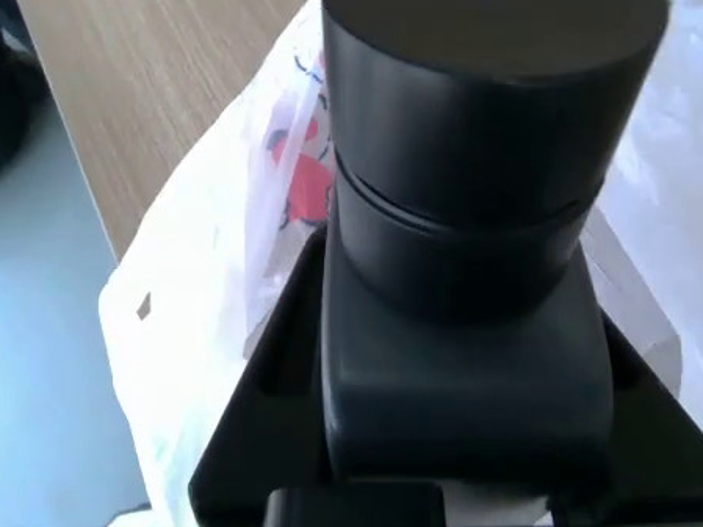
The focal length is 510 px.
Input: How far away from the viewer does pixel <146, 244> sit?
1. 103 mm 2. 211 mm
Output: 2
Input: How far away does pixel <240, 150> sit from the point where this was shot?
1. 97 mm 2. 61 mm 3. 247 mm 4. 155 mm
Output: 3
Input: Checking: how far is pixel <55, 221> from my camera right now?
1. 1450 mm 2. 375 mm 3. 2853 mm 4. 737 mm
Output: 1
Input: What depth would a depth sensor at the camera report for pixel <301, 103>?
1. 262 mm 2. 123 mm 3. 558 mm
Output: 1
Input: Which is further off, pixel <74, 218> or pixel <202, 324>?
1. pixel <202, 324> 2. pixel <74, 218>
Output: 2
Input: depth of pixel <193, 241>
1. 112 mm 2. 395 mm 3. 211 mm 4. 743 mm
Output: 3
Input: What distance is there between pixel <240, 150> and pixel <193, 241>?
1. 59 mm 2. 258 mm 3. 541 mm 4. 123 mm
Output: 1
